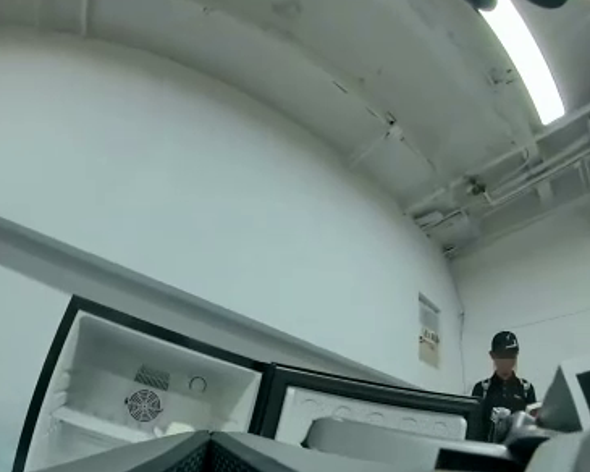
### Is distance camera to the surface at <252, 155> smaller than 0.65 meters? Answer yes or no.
no

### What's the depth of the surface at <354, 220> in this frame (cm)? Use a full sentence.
The estimated depth of the surface at <354, 220> from the camera is 176.7 centimeters.

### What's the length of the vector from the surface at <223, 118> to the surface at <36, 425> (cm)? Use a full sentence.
From the surface at <223, 118> to the surface at <36, 425> it is 168.0 centimeters.

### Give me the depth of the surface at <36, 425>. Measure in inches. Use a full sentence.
The camera sees the surface at <36, 425> at a depth of 5.9 inches.

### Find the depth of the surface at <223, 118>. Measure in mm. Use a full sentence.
The range from the camera to the surface at <223, 118> is 1489 millimeters.

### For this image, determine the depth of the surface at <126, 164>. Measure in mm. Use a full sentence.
The surface at <126, 164> has a depth from the camera of 956 millimeters.

